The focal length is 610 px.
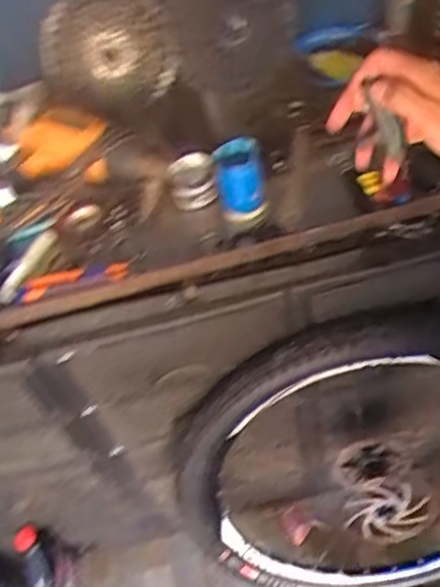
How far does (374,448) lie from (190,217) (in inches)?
22.89

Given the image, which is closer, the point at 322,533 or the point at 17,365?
the point at 17,365

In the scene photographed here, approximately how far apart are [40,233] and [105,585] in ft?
3.094

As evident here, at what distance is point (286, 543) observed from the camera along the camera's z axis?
138.7 cm

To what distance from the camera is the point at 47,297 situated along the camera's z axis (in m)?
0.727

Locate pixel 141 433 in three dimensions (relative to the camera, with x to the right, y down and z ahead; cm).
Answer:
(-13.8, 24.7, 107.7)

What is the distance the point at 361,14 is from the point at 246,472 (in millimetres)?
858

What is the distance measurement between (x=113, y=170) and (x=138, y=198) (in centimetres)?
4.9

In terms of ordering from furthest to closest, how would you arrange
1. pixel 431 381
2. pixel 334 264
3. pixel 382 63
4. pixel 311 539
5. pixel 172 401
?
pixel 311 539, pixel 431 381, pixel 172 401, pixel 334 264, pixel 382 63

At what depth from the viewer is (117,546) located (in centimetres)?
141.8

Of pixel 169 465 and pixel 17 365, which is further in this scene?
pixel 169 465

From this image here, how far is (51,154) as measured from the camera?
80.0 cm

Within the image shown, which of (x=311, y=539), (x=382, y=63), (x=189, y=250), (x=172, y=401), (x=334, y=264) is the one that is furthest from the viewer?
(x=311, y=539)

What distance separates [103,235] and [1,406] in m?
0.310

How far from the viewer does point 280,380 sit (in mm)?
908

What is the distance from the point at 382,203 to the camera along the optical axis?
75.4 centimetres

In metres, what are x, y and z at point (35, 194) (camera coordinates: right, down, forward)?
(-0.231, -0.124, 0.758)

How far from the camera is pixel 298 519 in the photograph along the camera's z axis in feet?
4.540

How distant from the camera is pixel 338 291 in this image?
87.3 cm

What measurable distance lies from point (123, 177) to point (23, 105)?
156mm

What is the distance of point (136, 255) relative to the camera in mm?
770

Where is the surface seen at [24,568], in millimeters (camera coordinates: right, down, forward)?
(-395, 557, 1244)

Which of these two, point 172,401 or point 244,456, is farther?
point 244,456
